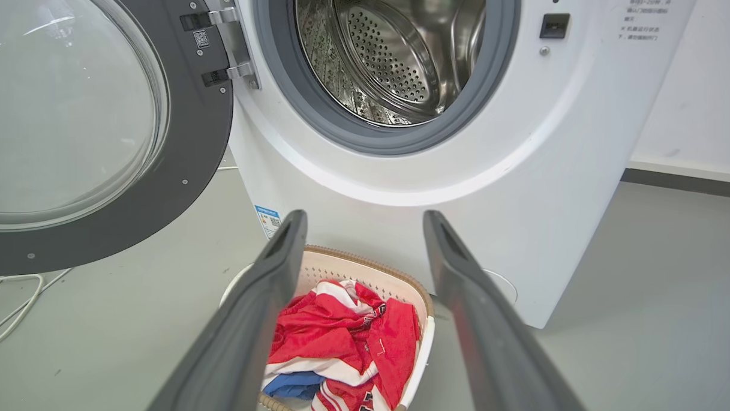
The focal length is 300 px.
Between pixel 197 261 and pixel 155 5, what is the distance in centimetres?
60.4

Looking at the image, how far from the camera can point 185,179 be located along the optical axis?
46.6 cm

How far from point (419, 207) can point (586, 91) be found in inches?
9.68

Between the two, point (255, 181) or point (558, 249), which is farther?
point (255, 181)

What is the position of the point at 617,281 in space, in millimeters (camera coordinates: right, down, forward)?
(518, 155, 601)

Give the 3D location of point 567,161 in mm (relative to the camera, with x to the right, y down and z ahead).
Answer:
(224, -49, 327)

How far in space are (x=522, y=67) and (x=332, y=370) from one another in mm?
473

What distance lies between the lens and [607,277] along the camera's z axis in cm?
61.0

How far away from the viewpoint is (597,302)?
1.867 ft

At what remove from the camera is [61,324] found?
0.642 metres

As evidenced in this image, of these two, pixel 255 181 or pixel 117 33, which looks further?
pixel 255 181

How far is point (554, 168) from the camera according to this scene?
33.7 centimetres

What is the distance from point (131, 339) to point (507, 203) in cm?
76.3

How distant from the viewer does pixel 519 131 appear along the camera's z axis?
0.345 meters

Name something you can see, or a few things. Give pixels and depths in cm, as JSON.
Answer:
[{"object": "washing machine door", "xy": [188, 140], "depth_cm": 43.8}, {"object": "drum", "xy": [391, 56], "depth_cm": 72.8}]

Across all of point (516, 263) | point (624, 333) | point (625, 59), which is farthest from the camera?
point (624, 333)

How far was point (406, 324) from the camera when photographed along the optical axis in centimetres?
46.1

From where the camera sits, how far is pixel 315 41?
0.675 m
